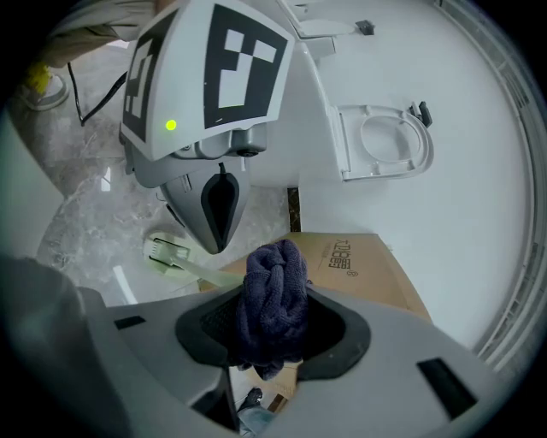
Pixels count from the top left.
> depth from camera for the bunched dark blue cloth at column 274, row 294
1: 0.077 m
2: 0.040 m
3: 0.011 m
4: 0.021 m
1
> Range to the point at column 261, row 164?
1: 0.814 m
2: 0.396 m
2
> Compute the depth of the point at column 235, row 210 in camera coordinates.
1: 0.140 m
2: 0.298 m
1
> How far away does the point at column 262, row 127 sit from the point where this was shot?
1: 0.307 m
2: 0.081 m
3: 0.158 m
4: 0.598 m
2
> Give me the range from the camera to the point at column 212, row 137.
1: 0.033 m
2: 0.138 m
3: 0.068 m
3
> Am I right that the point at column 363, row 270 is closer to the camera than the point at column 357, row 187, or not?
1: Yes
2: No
1
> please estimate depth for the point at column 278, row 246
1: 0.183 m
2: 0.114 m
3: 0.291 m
2
